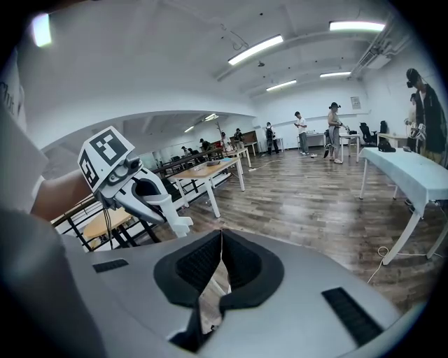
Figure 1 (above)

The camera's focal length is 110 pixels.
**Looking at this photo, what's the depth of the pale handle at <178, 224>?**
0.18 meters

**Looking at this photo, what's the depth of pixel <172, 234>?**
1.46 meters

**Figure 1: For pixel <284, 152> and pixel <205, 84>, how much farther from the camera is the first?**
1.87 meters

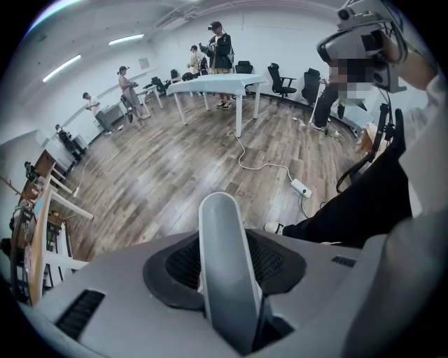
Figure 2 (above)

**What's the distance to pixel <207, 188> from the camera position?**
1.02 meters

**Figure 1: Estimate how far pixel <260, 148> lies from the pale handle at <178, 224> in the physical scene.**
6.35 meters

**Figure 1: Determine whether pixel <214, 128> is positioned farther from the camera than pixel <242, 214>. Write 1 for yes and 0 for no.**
1

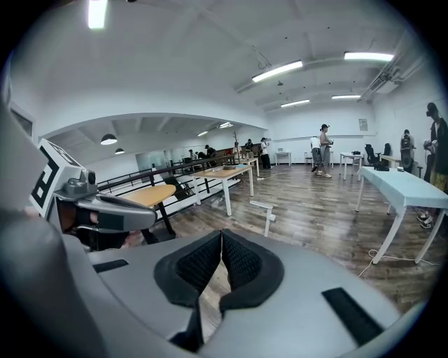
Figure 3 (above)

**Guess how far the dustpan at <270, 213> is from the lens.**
0.51 meters

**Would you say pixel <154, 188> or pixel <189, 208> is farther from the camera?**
pixel <189, 208>

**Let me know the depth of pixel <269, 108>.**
4.88 meters

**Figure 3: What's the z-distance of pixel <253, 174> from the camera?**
4.31 meters

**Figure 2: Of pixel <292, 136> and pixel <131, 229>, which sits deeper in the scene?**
pixel <292, 136>

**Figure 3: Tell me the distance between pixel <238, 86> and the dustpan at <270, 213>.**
4.50 meters

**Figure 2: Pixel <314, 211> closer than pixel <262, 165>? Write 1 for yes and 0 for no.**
1

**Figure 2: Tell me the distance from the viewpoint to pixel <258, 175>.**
1.07 meters

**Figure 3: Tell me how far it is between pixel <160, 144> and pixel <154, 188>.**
5.79 meters

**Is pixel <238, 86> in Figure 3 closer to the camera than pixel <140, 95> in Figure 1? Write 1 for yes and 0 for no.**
0

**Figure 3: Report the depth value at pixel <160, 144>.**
6.05 meters

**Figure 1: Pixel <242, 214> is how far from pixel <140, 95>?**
2.96 meters

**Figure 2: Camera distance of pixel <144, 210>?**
0.90 meters

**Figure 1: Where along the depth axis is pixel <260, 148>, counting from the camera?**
5.84 meters

